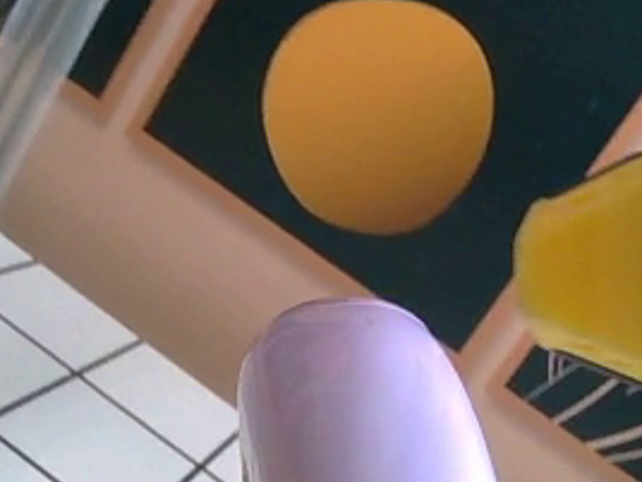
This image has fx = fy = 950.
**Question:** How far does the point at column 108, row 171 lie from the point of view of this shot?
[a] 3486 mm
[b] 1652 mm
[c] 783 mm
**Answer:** c

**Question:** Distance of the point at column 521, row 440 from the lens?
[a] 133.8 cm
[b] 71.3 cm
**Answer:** b

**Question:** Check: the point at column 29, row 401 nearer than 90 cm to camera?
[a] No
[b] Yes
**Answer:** b

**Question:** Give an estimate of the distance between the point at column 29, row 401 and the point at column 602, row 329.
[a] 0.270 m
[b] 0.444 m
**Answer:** b

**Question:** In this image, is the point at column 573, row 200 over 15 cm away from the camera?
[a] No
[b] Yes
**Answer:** b

